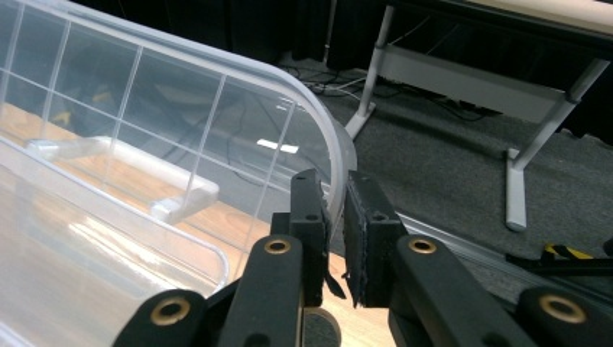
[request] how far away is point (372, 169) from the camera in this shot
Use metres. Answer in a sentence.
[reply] The range from the camera to point (372, 169) is 1.38 metres.
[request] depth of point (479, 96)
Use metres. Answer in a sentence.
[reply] From the lens, point (479, 96) is about 1.34 metres away.
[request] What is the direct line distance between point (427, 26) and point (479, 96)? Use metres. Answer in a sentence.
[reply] Between point (427, 26) and point (479, 96), the distance is 0.42 metres.
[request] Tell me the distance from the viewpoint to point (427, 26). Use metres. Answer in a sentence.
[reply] The camera depth at point (427, 26) is 1.47 metres.
